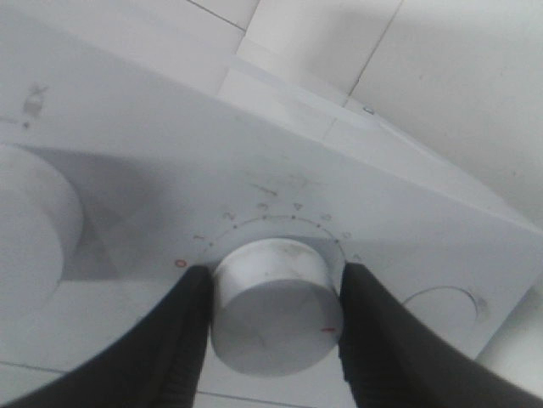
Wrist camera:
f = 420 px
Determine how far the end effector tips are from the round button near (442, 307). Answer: 6.2 cm.
